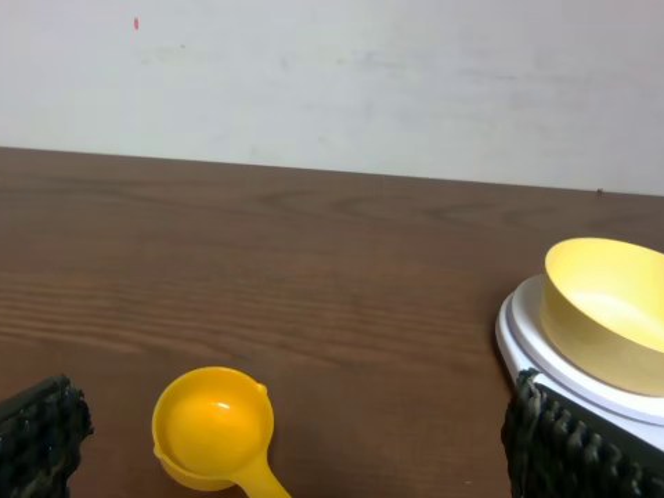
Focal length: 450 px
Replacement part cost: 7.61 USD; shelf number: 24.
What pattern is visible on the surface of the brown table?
The brown table shows a streaked wood-grain pattern.
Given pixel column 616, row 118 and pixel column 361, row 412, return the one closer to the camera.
pixel column 361, row 412
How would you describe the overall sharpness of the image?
Somewhat soft, with limited fine detail
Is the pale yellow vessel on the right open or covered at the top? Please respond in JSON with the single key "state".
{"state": "open"}
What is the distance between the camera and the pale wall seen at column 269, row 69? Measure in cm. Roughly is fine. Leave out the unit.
54
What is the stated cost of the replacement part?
7.61 USD
